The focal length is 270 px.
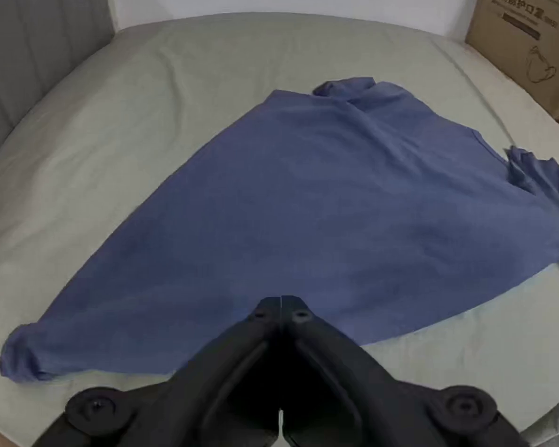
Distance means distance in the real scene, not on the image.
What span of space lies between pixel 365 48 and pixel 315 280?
63.3cm

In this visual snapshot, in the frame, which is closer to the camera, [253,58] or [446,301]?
[446,301]

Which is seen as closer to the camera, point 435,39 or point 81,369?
point 81,369

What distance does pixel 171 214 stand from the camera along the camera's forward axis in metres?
0.258

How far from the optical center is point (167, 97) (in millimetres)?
393

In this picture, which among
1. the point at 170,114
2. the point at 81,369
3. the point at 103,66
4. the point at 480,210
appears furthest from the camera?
the point at 103,66

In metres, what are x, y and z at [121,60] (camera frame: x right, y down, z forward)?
(-0.407, -0.401, 0.513)

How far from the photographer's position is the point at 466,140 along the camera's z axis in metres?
0.354

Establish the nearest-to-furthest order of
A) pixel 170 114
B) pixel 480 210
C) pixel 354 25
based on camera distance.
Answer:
pixel 480 210, pixel 170 114, pixel 354 25

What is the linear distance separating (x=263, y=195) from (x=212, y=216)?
0.185ft

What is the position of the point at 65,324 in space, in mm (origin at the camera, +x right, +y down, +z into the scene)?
(-191, 99, 182)

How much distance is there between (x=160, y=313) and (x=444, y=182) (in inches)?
13.33

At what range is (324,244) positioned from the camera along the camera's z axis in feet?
0.805

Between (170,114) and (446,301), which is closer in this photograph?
(446,301)

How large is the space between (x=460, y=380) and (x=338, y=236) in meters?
0.180

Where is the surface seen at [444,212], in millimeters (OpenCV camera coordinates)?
(187, -8, 266)

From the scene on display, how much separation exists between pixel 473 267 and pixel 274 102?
33.9 centimetres

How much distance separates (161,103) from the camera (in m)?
0.381

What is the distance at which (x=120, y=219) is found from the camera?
0.257 m

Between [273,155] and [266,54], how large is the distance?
349 millimetres

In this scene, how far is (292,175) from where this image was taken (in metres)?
0.289

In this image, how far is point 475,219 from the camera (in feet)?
0.853

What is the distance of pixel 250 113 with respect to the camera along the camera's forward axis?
35.4 centimetres
